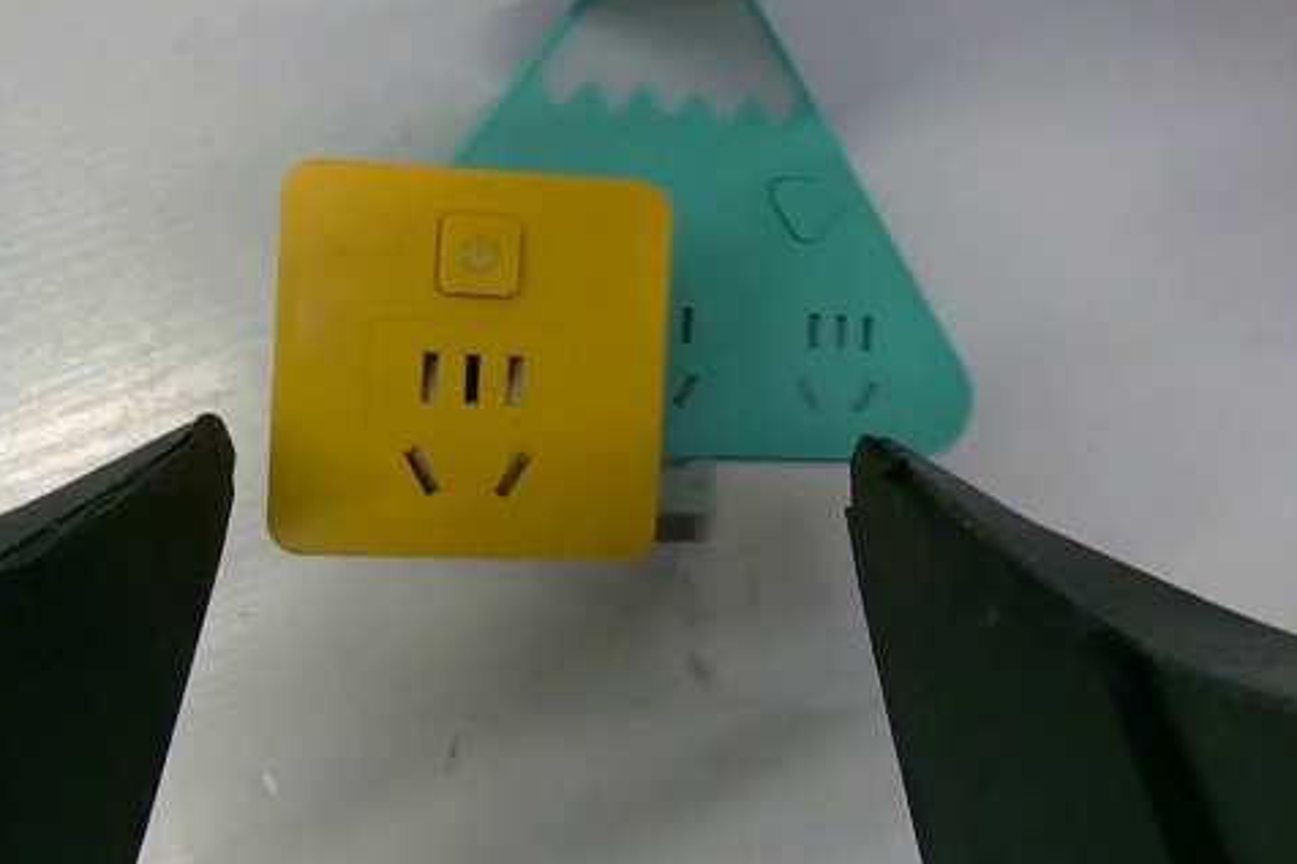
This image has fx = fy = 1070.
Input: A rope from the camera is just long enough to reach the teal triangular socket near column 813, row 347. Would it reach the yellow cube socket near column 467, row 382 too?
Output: yes
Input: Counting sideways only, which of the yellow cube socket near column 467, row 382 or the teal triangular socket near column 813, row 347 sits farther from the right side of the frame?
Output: the yellow cube socket
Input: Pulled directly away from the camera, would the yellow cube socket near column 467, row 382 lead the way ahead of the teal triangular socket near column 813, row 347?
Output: no
